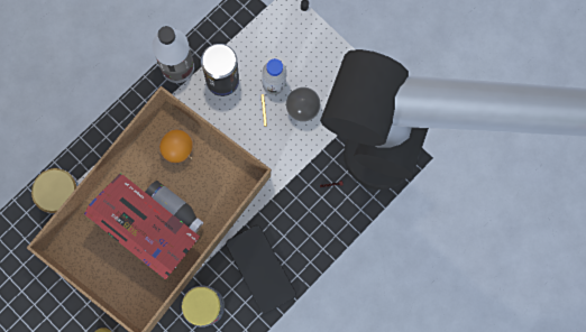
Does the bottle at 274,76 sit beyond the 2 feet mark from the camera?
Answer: yep
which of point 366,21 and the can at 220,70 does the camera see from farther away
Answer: point 366,21
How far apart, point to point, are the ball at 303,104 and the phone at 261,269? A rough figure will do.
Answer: approximately 1 foot
